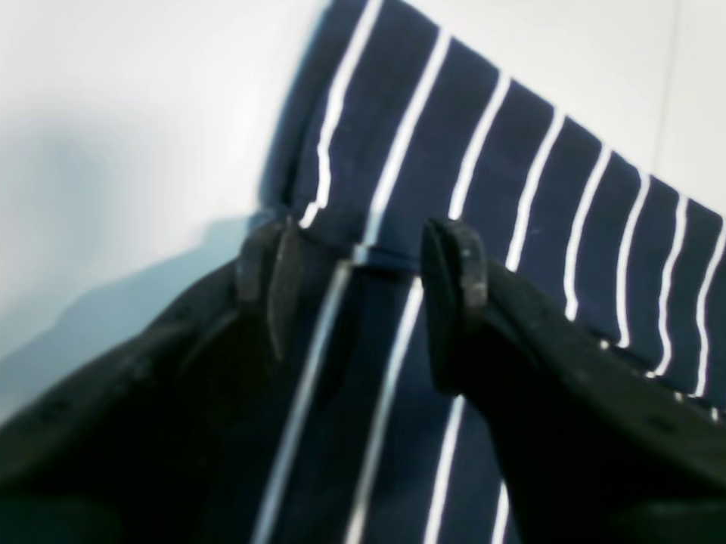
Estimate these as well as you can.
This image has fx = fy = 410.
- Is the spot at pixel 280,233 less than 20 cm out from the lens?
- Yes
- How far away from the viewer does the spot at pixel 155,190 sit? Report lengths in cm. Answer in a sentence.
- The spot at pixel 155,190 is at a depth of 11.4 cm.
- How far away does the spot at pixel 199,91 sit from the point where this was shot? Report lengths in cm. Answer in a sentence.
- Relative to the camera, the spot at pixel 199,91 sits at a depth of 12.0 cm.
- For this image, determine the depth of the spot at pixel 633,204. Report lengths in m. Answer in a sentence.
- The spot at pixel 633,204 lies at roughly 0.179 m from the camera.
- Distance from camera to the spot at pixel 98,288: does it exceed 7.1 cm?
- Yes
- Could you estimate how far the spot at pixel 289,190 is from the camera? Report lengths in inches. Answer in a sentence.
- The spot at pixel 289,190 appears at a camera distance of 4.9 in.
